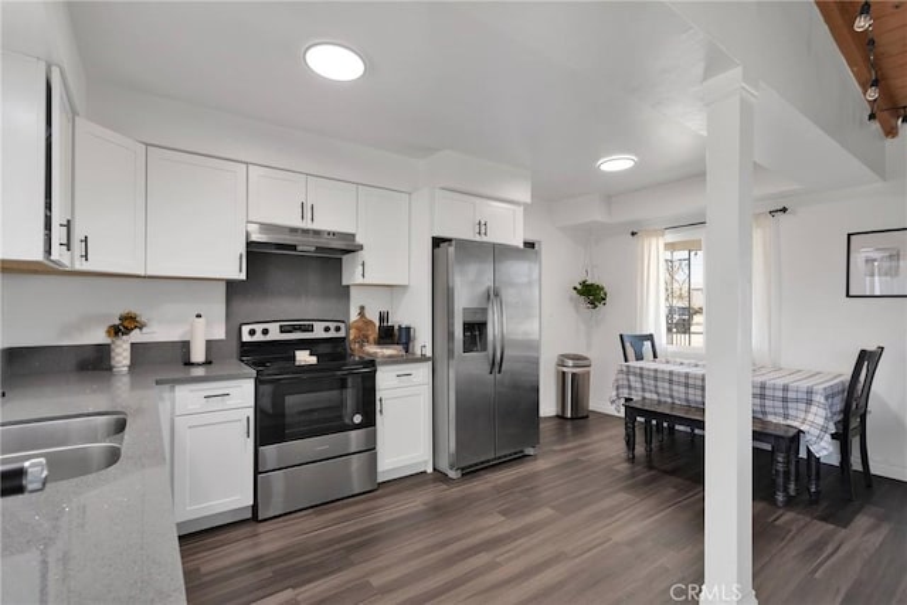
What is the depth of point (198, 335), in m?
2.84
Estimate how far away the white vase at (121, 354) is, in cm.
259.2
